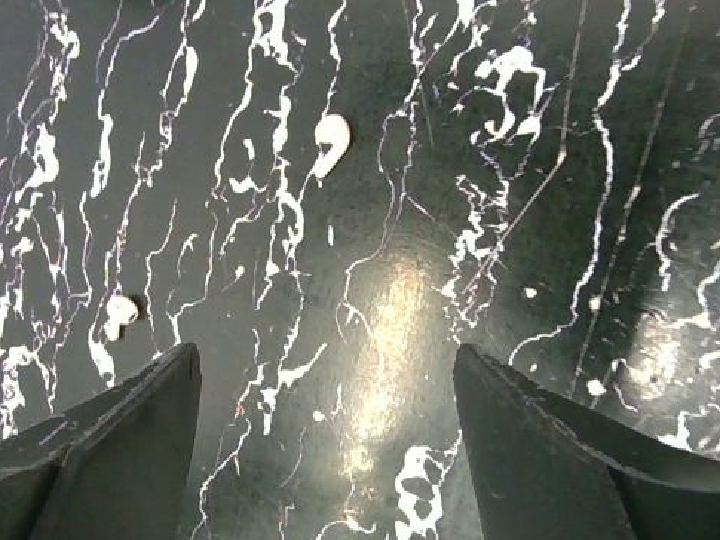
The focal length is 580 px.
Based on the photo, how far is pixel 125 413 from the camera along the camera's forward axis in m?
0.094

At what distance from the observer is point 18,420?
39.9 cm

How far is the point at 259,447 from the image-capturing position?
0.321 m

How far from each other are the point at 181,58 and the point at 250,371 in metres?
0.186

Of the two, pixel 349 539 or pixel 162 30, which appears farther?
pixel 162 30

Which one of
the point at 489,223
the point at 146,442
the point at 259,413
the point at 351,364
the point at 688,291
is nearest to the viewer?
the point at 146,442

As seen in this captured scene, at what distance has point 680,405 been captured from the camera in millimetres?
243

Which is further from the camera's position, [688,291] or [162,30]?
[162,30]

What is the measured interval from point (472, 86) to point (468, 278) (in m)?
0.089

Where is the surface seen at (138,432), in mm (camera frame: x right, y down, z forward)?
(-39, 28, 99)

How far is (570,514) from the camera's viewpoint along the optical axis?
0.249ft

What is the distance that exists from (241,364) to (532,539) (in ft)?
0.828

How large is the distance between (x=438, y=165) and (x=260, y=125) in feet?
0.338

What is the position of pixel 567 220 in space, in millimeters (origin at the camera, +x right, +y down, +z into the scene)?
(90, -22, 258)

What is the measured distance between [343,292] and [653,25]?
0.179 metres

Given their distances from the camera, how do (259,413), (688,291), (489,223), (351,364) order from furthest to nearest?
(259,413) > (351,364) > (489,223) > (688,291)

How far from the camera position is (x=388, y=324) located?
29.1cm

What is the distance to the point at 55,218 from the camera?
37.9 cm

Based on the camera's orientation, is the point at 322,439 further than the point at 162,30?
No

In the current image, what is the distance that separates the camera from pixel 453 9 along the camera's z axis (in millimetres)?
275

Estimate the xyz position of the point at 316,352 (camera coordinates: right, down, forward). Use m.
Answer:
(-0.023, 0.044, 0.306)

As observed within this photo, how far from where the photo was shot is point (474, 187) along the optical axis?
273mm

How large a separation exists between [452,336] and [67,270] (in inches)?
10.21
